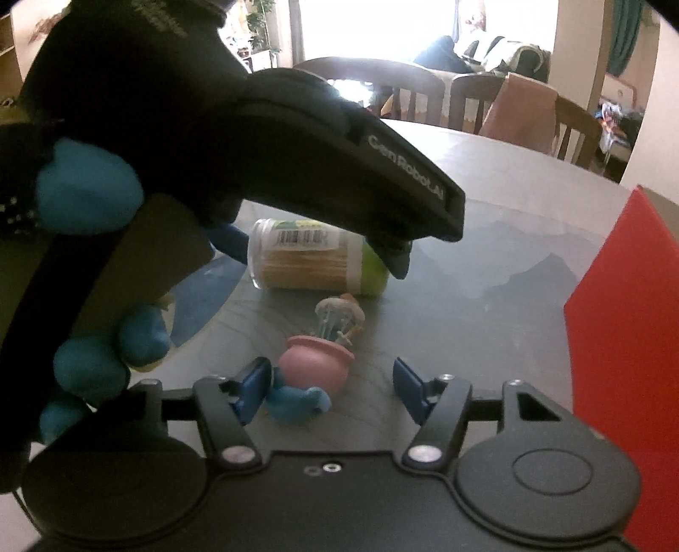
Guess how far pixel (393, 425) is from the lens. Roughly is fine.
about 15 centimeters
Please report the distance between the lens and pixel (399, 130). Roughly is fine.
about 37 centimeters
How far into the scene is the tipped pink pot ornament at (316, 364), counting from the camera? Roughly is fine.
about 13 centimeters
What's the distance to pixel (497, 133) from the camera position? Roughly is fine.
about 68 centimeters
Is pixel (178, 371) less than 20 centimeters away from where the picture was taken? (Y/N)
Y
